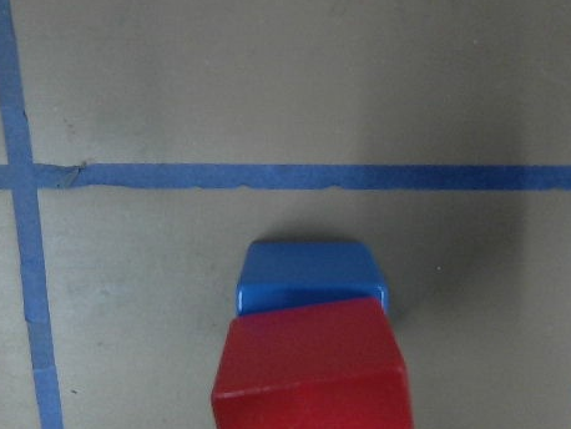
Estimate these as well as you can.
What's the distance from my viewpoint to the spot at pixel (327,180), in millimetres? 229 millimetres
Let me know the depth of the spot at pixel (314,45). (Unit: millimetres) 217 millimetres
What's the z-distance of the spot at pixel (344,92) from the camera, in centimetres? 22.1 centimetres
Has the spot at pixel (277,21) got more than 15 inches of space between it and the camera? no
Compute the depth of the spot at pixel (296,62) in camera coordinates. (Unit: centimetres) 21.9 centimetres
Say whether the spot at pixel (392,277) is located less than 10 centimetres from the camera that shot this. no
